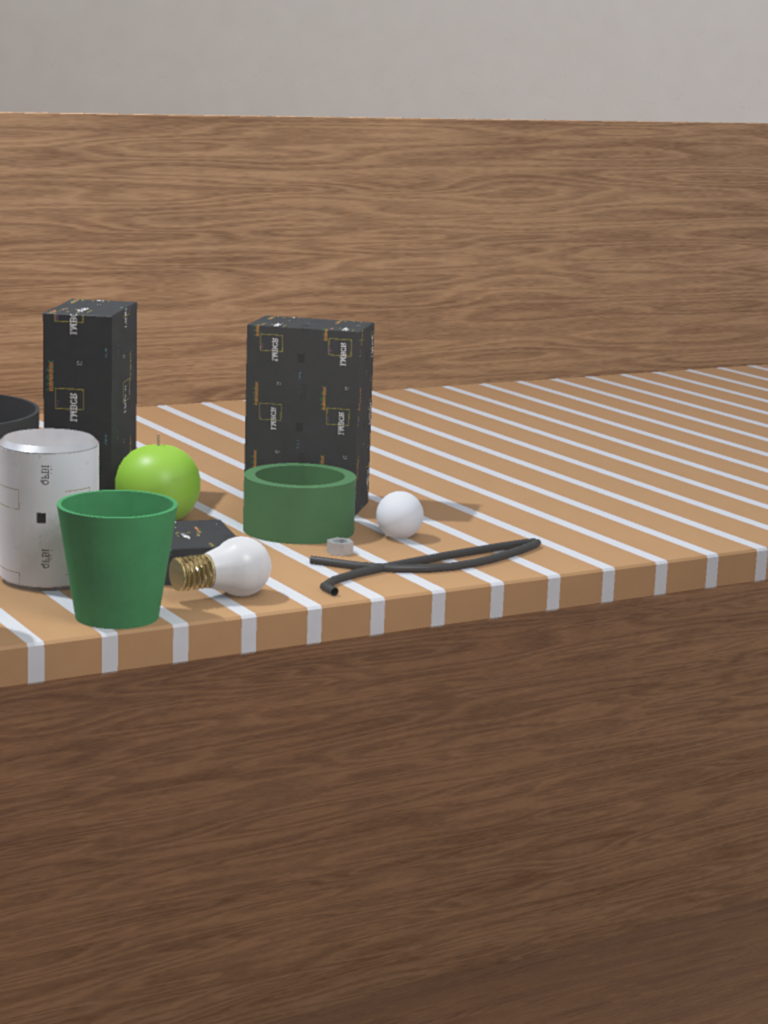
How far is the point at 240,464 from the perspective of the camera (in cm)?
188.0

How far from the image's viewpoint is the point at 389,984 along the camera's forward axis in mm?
2517

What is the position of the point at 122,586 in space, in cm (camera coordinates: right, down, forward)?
(-18.2, 5.2, 133.5)

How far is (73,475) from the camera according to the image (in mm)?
1415

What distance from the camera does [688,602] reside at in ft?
8.638

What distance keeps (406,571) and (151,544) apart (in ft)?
0.836

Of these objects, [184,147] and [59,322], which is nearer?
[59,322]

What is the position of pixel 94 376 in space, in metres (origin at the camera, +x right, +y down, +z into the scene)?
(-0.246, -0.115, 1.631)

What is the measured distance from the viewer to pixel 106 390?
1.632 meters

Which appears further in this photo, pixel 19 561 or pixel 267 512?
pixel 267 512

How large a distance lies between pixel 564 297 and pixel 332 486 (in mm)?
902

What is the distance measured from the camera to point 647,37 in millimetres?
3664

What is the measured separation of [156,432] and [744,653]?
1.056 metres

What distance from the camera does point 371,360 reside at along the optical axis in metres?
1.703

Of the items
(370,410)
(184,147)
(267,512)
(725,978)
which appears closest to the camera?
(267,512)

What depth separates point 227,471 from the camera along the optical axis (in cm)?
184.8

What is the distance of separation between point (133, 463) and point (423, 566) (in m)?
0.273

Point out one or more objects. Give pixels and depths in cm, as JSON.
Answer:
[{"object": "cup", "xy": [117, 555], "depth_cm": 132.5}]
